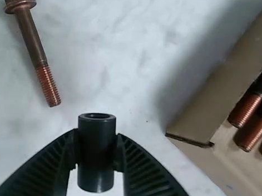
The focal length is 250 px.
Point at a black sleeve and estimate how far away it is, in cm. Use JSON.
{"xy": [96, 156], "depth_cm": 12.0}
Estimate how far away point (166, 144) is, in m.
0.181
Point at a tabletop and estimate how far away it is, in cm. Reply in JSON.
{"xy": [154, 39], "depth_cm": 17.9}
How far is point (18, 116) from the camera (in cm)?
16.0
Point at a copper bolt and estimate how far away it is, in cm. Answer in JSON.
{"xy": [33, 44], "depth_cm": 15.5}
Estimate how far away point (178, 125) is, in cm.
16.7
